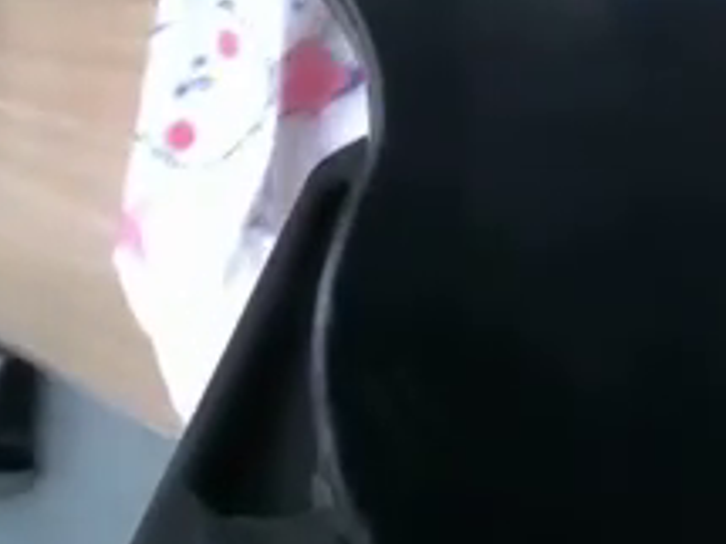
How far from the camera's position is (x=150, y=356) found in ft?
1.761

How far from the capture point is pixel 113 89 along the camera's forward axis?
0.572 m

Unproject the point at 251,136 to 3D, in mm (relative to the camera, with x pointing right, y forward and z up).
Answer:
(-42, 435, 53)

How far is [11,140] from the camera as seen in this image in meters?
0.649

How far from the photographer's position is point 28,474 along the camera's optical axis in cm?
205.0

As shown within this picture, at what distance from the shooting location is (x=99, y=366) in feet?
1.870

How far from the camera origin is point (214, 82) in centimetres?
43.6

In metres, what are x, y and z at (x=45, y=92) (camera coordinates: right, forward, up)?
(-0.173, 0.625, 0.099)

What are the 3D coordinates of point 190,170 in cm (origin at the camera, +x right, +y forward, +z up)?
(-6.7, 44.7, 4.1)

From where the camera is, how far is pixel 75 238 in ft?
1.945

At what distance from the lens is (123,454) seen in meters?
1.845

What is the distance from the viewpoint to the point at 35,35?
635 mm
